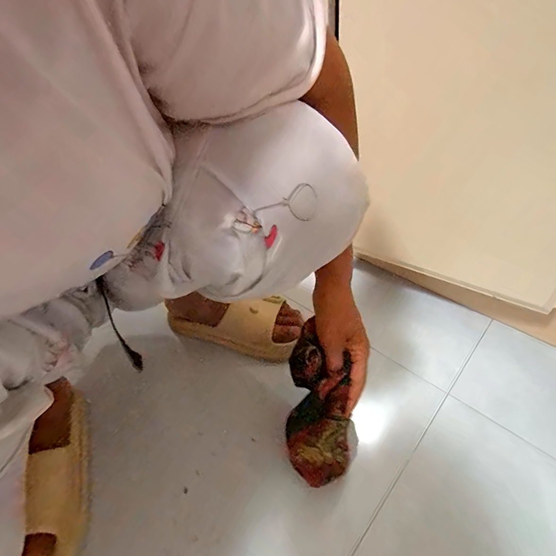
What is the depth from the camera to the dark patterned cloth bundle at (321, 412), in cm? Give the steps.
Edge pixels: (312, 317), (325, 485)
Real size across the line of sight ≈ 20.4 cm
Size in pixels = √((325 - 312)² + (485 - 317)²) = 169 px
Focal length ≈ 350 px
Distance from the camera = focal length · real size / size in pixels = 350 · 20.4 / 169 = 42.2 cm
